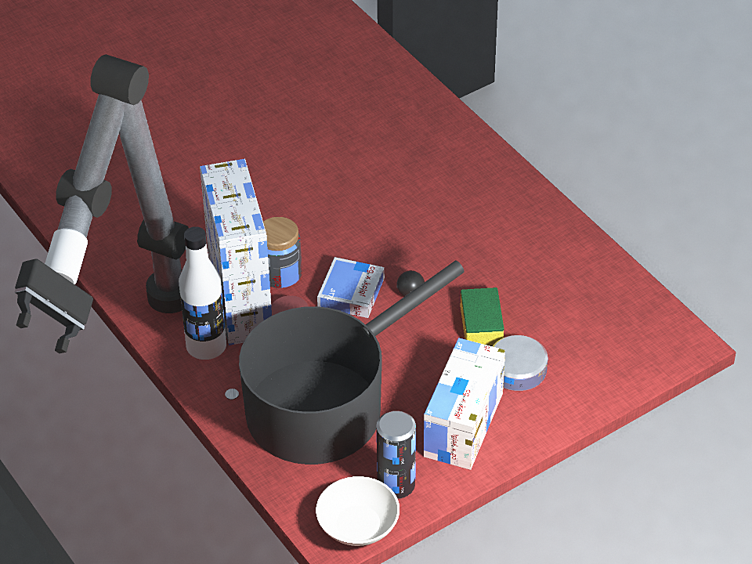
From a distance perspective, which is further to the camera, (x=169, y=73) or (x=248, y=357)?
(x=169, y=73)

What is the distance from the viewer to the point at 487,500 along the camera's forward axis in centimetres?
280.0

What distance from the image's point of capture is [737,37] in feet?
15.518

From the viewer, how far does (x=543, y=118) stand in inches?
178.67

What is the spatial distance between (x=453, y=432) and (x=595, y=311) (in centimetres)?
37.6

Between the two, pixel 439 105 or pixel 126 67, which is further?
pixel 439 105

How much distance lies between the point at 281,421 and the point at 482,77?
6.487ft

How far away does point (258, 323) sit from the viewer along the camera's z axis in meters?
2.957

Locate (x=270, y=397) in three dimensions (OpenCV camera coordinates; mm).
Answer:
(-152, 167, 2901)

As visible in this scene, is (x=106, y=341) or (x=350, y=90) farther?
(x=106, y=341)

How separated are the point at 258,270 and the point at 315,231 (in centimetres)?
28.0

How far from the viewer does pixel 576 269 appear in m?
3.080

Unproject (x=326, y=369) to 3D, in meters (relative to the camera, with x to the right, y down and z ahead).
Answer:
(-0.073, 0.128, 2.938)

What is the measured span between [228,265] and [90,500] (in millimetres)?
1088

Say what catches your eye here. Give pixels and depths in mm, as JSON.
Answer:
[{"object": "jar", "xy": [283, 251], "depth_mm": 3000}, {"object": "can", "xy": [522, 362], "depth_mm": 2902}]

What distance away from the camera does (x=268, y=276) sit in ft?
9.491

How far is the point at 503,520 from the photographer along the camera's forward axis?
375.7cm

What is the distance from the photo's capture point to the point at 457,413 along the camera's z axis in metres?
2.758
